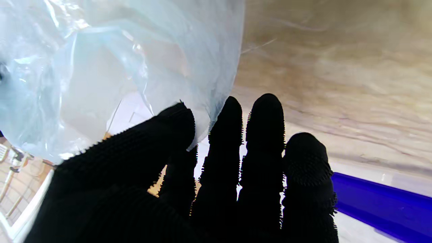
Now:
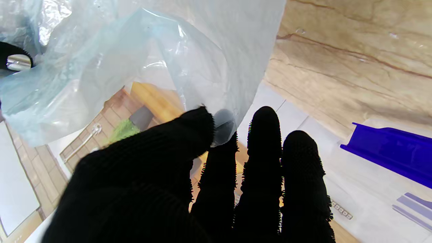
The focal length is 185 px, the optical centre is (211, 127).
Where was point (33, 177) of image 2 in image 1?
out of view
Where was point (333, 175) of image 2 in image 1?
hidden
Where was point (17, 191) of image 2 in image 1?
out of view
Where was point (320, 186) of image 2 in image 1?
on the gripper
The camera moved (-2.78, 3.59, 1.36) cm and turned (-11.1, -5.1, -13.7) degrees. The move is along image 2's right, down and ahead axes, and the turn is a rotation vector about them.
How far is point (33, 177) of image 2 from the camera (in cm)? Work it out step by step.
Match in image 1: out of view, so can't triangulate
Depth ≈ 45.8 cm
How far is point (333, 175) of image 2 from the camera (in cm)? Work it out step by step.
Match in image 1: hidden, so can't triangulate
Depth ≈ 31.6 cm
